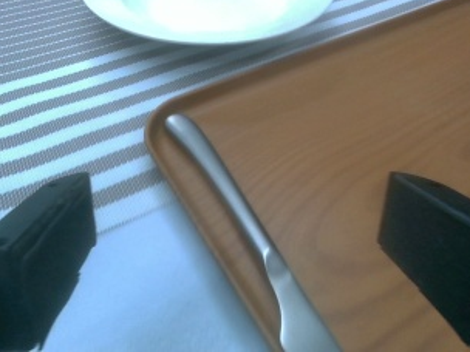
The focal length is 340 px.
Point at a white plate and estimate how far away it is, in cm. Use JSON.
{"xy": [201, 13], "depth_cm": 29.5}
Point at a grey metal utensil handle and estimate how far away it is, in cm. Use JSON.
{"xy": [305, 335], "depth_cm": 14.2}
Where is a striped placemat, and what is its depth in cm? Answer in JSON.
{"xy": [64, 81], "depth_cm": 24.6}
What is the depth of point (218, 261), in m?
0.15
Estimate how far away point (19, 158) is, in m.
0.20
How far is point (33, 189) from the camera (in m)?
0.19
